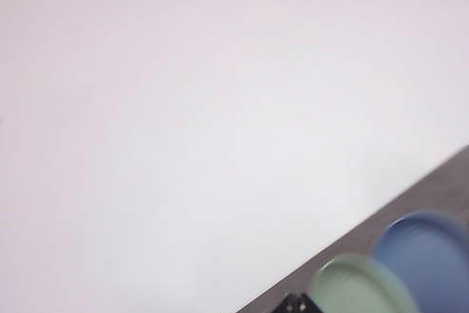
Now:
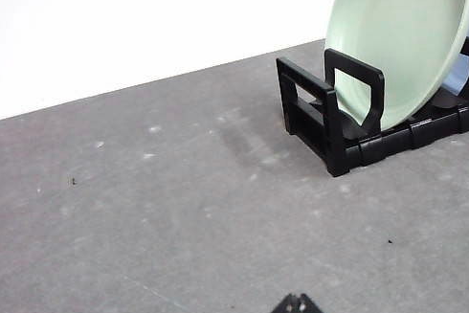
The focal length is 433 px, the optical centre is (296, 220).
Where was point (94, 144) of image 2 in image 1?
out of view
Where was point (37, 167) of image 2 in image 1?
out of view
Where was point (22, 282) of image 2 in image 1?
out of view
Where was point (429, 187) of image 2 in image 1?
out of view
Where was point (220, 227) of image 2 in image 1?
out of view
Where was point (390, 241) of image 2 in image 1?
out of view
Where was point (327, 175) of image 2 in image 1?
out of view
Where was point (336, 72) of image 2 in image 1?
out of view
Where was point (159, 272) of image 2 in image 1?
out of view
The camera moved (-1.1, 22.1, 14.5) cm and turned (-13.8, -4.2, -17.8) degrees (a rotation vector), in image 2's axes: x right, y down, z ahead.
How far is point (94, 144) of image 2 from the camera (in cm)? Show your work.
Same point in image 1: out of view, so can't triangulate
Depth ≈ 50.6 cm
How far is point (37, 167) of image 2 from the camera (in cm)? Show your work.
Same point in image 1: out of view, so can't triangulate
Depth ≈ 47.5 cm
